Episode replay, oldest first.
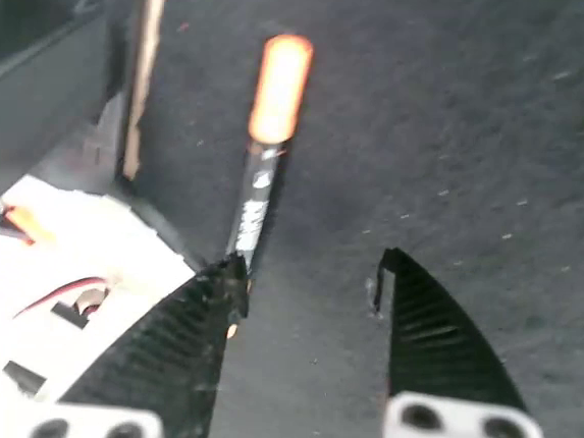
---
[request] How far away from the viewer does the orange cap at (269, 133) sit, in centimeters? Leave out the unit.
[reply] 12.9
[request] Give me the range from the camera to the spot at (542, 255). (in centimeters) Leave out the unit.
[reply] 13.9
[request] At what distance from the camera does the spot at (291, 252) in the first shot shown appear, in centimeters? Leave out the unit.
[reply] 17.1
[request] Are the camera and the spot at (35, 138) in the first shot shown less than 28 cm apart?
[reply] yep
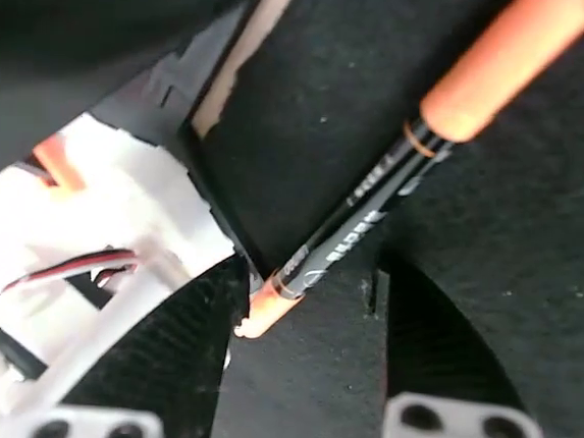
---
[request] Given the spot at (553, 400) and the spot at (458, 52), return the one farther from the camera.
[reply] spot at (553, 400)
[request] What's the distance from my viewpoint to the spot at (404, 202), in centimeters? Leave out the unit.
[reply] 11.3
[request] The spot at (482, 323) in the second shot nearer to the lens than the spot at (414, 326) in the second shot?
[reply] nope
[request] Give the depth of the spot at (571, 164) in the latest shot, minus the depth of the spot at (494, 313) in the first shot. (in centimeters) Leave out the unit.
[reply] -7.2
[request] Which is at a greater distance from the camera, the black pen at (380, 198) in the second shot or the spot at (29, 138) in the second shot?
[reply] black pen at (380, 198) in the second shot
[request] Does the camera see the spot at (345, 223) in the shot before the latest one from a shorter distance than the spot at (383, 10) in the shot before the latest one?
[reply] nope
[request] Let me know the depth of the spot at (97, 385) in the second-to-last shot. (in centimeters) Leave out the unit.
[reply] 8.7
